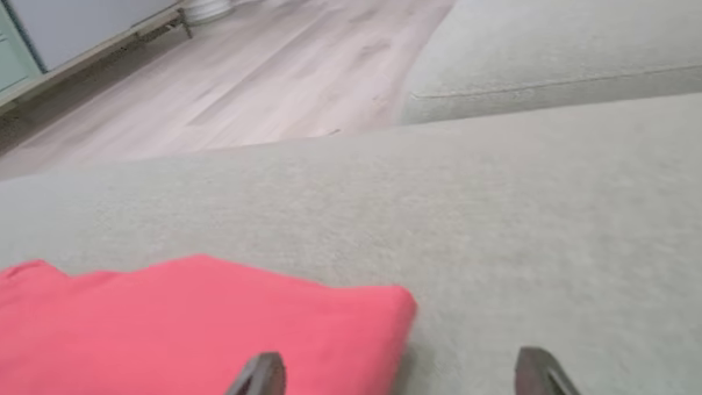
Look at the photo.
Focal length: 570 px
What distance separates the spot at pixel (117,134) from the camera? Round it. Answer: about 198 cm
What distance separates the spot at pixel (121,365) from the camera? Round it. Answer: about 16 cm
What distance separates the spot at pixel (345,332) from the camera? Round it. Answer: about 16 cm
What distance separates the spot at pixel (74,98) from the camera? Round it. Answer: about 261 cm
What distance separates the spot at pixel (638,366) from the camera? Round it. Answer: about 15 cm
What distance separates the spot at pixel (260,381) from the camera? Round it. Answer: about 9 cm
